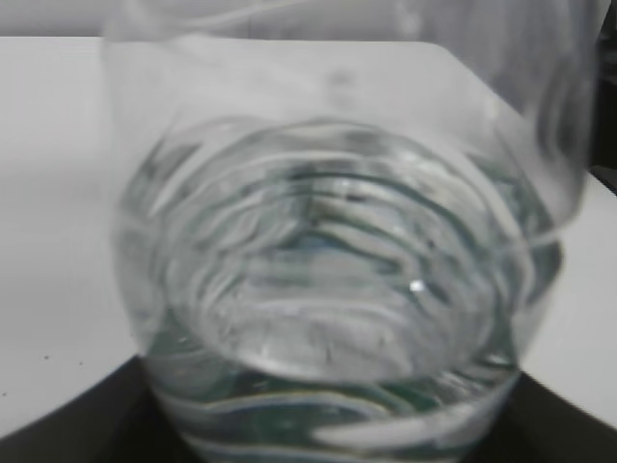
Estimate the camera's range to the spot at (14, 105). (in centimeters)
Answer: 32.9
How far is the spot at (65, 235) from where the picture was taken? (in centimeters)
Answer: 21.5
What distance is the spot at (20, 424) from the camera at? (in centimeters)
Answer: 14.1
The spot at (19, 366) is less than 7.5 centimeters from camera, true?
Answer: No.
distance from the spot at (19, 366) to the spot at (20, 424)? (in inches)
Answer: 0.9
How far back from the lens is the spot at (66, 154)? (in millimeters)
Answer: 276
